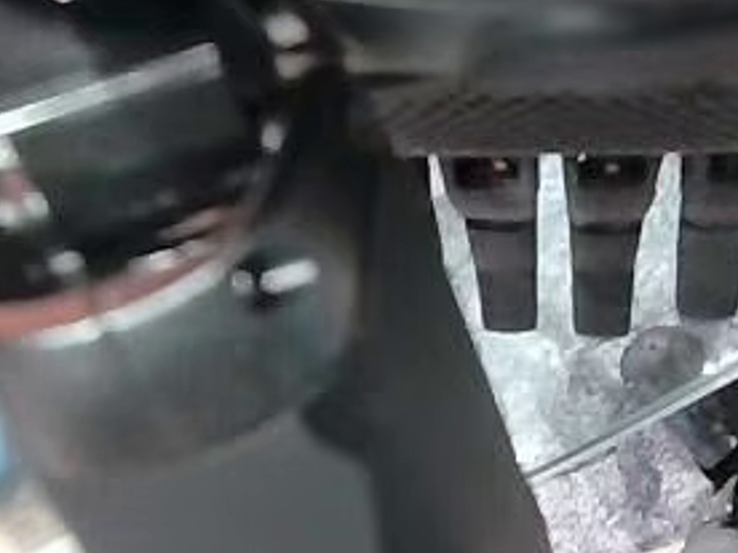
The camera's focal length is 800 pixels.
Distance of pixel x=554, y=402 from the lens?
a. 9.3 inches
b. 6.4 inches
a. 9.3 inches
Distance of pixel x=632, y=94 from the lens?
a. 2.5 inches
b. 4.2 inches
c. 0.9 inches
d. 1.5 inches
a. 2.5 inches
Distance of pixel x=407, y=540 from the lens?
a. 4.7 inches
b. 2.5 inches
c. 8.8 inches
d. 16.3 inches
b. 2.5 inches
Distance of pixel x=437, y=394 from the lens?
a. 2.6 inches
b. 6.6 inches
c. 4.1 inches
a. 2.6 inches
Distance of pixel x=469, y=166 from the lens?
a. 4.5 inches
b. 7.1 inches
c. 18.2 inches
d. 11.4 inches
a. 4.5 inches
